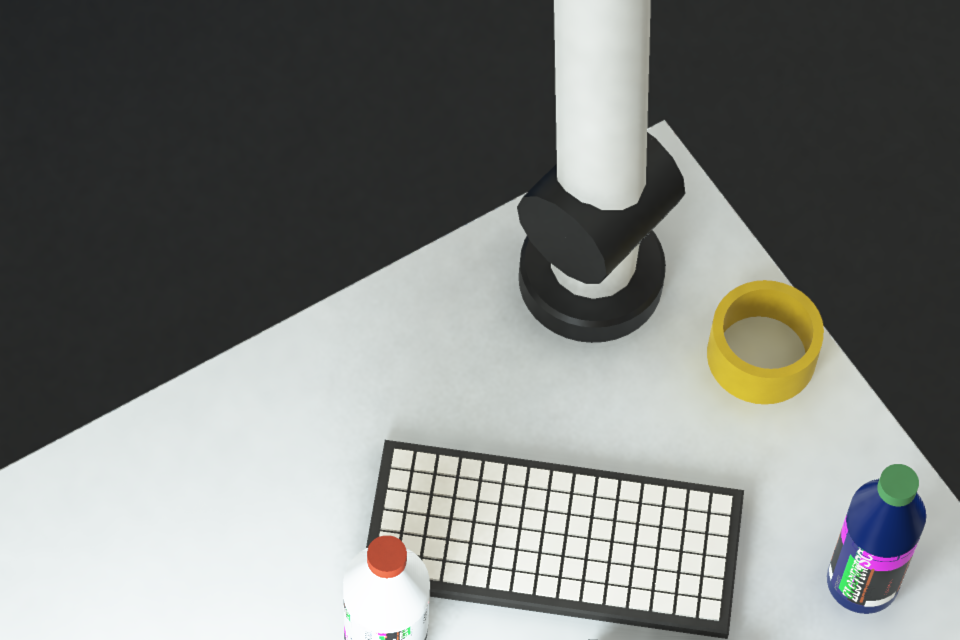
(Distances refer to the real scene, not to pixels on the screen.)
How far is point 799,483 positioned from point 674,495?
11.0 centimetres

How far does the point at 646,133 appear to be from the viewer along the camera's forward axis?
230.5 cm

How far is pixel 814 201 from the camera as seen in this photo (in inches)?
131.46

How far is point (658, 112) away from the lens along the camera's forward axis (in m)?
3.390

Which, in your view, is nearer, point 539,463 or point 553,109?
point 539,463

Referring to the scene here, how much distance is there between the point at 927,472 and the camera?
2.443 metres

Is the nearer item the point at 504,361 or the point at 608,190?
the point at 608,190

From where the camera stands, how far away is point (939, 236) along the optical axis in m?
3.322

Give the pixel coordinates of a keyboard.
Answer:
(563, 537)

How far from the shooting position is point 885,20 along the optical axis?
11.362ft

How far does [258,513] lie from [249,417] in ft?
0.292

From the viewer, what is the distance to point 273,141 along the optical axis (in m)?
3.354

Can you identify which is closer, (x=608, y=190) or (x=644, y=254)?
(x=608, y=190)

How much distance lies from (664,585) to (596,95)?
0.418m

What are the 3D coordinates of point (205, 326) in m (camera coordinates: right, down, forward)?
(-0.304, 0.007, 3.235)

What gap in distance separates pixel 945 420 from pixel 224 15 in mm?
965

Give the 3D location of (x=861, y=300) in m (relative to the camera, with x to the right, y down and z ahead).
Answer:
(0.428, -0.022, 3.279)

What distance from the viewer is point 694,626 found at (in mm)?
2354
